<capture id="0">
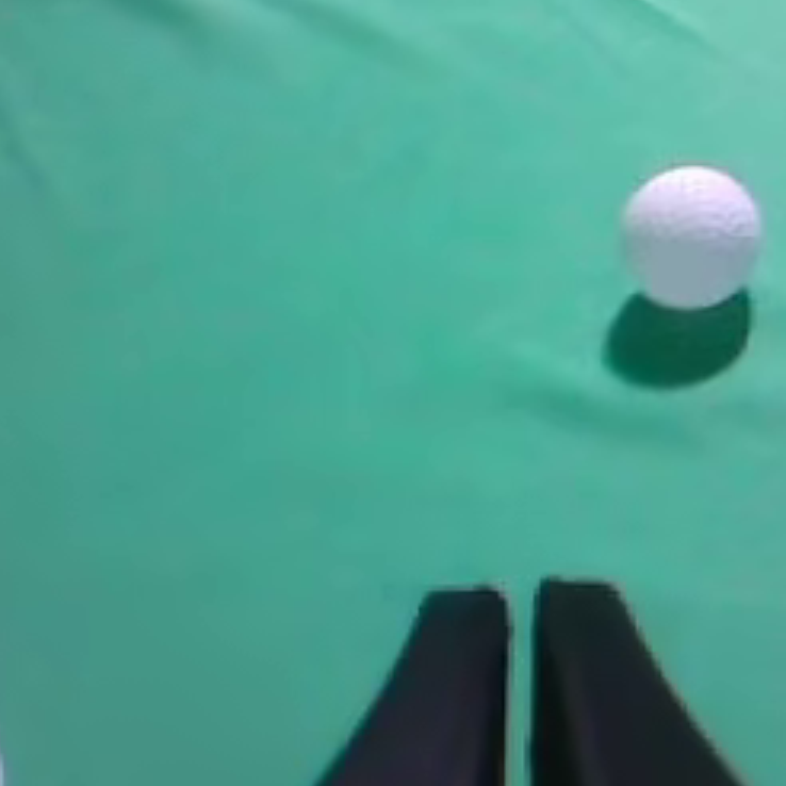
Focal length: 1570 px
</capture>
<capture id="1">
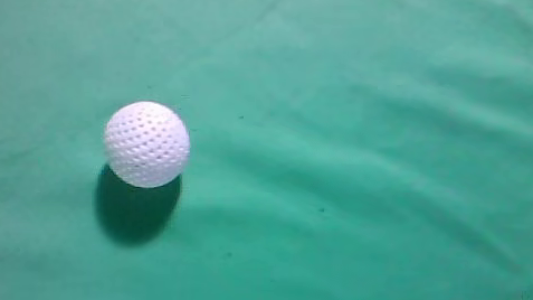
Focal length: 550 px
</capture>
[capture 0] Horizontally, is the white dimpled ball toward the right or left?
right
